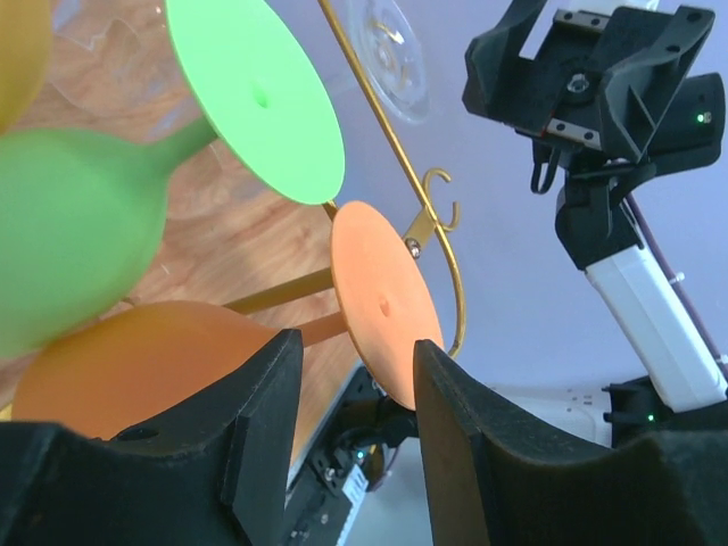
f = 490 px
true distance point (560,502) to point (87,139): 185 millimetres.
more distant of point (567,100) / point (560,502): Point (567,100).
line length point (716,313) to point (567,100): 591 millimetres.
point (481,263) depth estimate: 854 millimetres.
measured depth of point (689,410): 476 millimetres.
